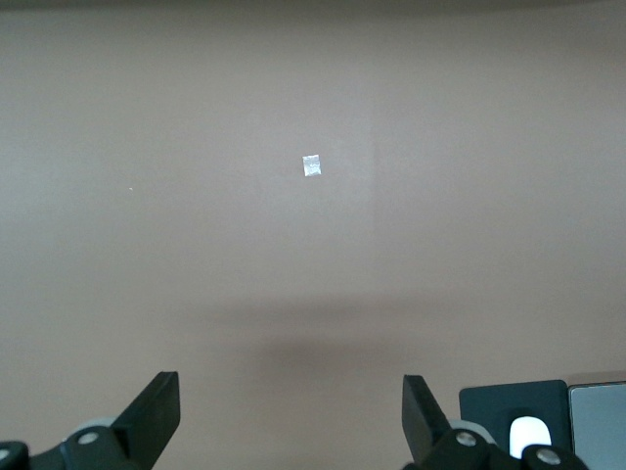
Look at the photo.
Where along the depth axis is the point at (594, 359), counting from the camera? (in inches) About 22.4 in from the camera.
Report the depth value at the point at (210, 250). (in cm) I'd say 58.1 cm.
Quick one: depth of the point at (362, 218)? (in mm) Around 571 mm.
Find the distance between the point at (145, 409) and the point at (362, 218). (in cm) 47.4 cm
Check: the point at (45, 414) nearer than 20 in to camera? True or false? false
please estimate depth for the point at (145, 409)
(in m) Looks like 0.122 m.
